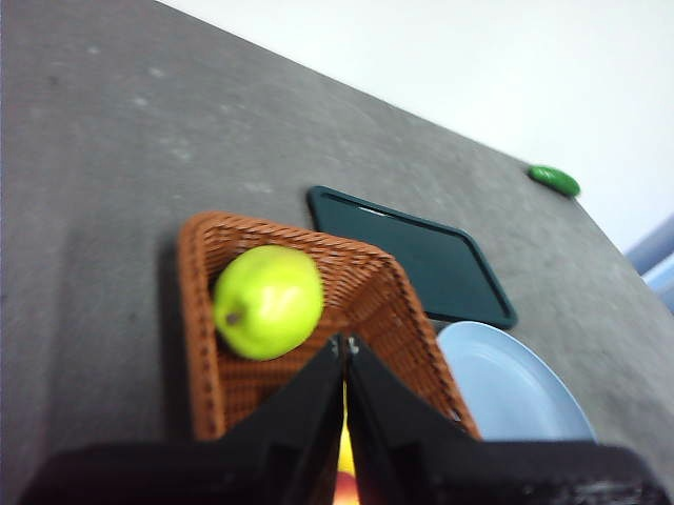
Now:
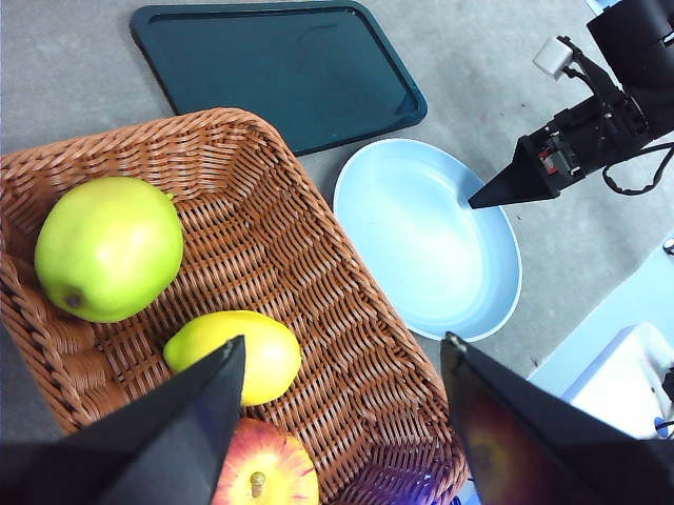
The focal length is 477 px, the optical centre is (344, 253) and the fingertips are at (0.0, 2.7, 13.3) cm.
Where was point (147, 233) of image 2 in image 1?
[304, 289]
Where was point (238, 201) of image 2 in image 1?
[354, 321]
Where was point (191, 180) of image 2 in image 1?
[326, 290]
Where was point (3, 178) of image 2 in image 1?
[216, 225]
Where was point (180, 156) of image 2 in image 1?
[327, 266]
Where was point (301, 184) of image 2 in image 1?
[418, 313]
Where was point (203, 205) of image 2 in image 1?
[325, 315]
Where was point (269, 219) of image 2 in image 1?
[378, 340]
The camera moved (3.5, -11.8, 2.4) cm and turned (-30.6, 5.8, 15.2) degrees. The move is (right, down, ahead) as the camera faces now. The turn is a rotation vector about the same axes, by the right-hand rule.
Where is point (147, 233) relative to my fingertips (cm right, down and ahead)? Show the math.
Match in image 1: (304, 289)
Lens distortion: small
Corrected for the turn = (304, 289) rotated by (30.6, -5.8, -15.2) degrees = (222, 38)
Shift in y = 38 - 233 = -195 px
Pixels from centre = 38 - 253 = -215 px
Depth = (focal length * move down - pixels from centre * move ahead) / shift = (477 * (-11.8) - (-215) * 2.4) / (-195) = (-5628.6 - (-516)) / (-195) = -5112.6 / (-195) = 26.2 cm
Right of the camera = (x - centre x) * depth / focal length = (147 - 344) * 26.2 / 477 = -10.8 cm
Down from the camera = (y - centre y) * depth / focal length = (233 - 253) * 26.2 / 477 = -1.1 cm
From the fingertips = (right, down, depth) - fingertips = (-10.8, -1.1, 26.2) - (0.0, 2.7, 13.3) = (-10.8, -3.8, 12.9) cm
Between the fingers? no
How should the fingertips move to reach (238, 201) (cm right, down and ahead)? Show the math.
Match in image 1: (354, 321)
Lens distortion: small
Corrected for the turn = (354, 321) rotated by (30.6, -5.8, -15.2) degrees = (287, 60)
Shift in y = 60 - 201 = -141 px
Pixels from centre = 60 - 253 = -193 px
Depth = (focal length * move down - pixels from centre * move ahead) / shift = (477 * (-11.8) - (-193) * 2.4) / (-141) = (-5628.6 - (-463.2)) / (-141) = -5165.4 / (-141) = 36.6 cm
Right of the camera = (x - centre x) * depth / focal length = (238 - 344) * 36.6 / 477 = -8.1 cm
Down from the camera = (y - centre y) * depth / focal length = (201 - 253) * 36.6 / 477 = -4.0 cm
From the fingertips = (right, down, depth) - fingertips = (-8.1, -4.0, 36.6) - (0.0, 2.7, 13.3) = (-8.1, -6.7, 23.3) cm
Between the fingers? no
